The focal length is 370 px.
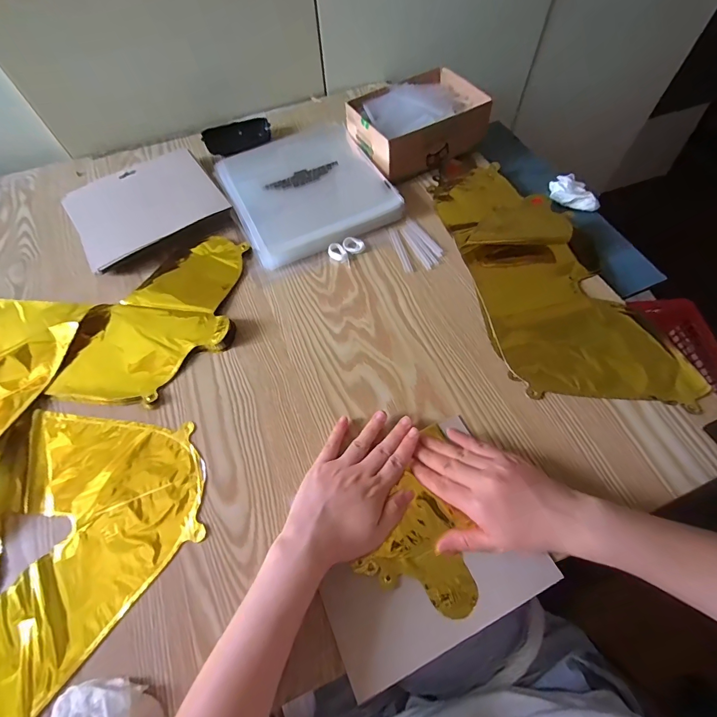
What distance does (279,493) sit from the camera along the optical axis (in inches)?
14.37

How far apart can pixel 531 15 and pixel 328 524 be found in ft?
3.22

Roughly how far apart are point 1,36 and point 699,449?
1.01 m

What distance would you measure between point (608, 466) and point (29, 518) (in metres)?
0.57

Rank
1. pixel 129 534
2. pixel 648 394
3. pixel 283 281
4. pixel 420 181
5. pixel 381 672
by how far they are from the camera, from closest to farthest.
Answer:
1. pixel 381 672
2. pixel 129 534
3. pixel 648 394
4. pixel 283 281
5. pixel 420 181

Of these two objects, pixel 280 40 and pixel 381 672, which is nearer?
pixel 381 672

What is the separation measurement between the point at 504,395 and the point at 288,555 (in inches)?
10.58

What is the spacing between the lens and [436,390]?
40.9 cm

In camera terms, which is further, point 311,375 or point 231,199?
point 231,199

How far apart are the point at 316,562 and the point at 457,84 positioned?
693 millimetres

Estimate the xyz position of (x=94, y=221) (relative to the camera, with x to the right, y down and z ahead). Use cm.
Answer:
(-38.8, -20.2, 53.9)

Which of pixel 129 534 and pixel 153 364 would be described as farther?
pixel 153 364

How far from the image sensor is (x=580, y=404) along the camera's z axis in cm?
39.4

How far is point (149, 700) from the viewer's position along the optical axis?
0.952 ft

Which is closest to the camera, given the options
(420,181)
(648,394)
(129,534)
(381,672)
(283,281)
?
(381,672)

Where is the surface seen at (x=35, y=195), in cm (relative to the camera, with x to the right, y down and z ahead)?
(-52.3, -26.4, 59.4)

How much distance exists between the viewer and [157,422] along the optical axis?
1.330 feet

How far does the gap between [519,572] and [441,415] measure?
0.15 m

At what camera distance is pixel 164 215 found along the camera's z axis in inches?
21.93

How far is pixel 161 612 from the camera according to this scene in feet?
1.06

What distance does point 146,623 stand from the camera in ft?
1.04

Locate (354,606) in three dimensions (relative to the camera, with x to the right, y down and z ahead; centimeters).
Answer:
(-0.4, 21.0, 31.1)

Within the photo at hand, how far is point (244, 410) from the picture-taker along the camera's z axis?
16.02 inches
